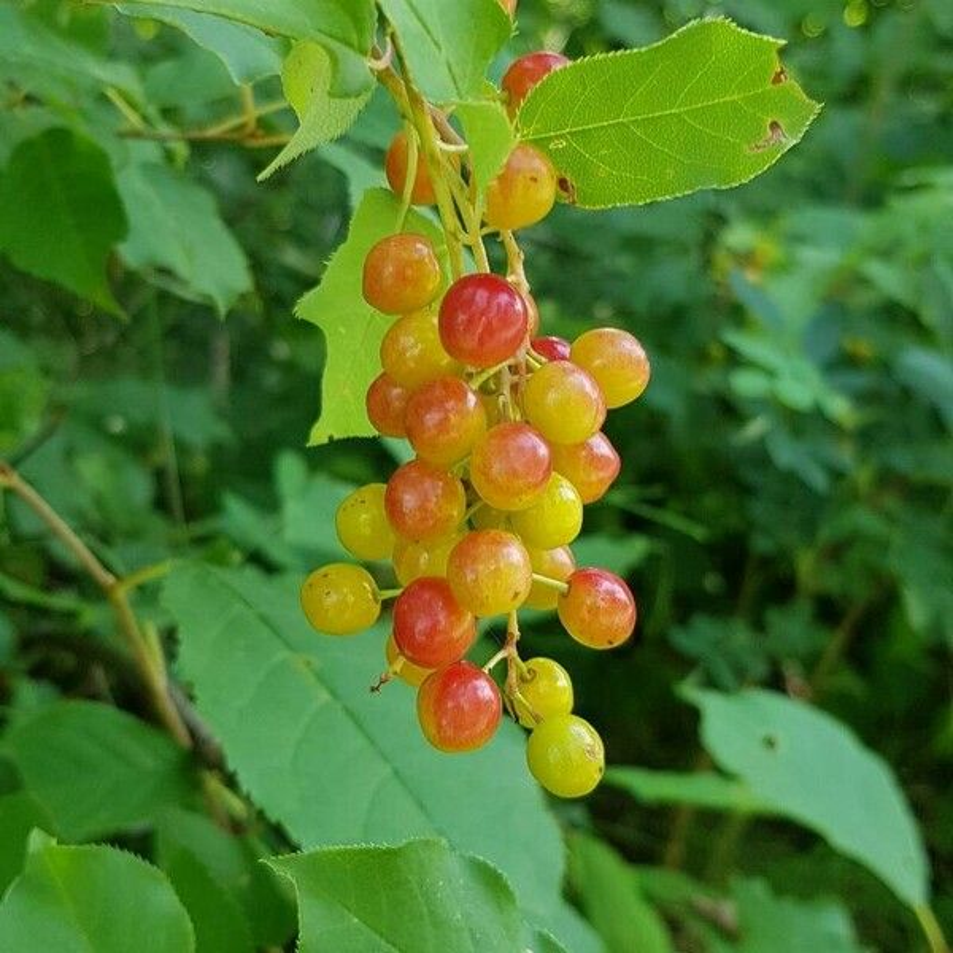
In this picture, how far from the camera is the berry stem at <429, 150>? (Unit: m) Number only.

0.173

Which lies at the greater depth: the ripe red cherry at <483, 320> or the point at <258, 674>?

point at <258, 674>

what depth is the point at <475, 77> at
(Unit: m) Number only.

0.174

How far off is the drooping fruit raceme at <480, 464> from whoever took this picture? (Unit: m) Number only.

0.174

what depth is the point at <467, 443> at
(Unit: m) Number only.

0.176

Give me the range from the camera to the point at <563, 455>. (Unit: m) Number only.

0.185

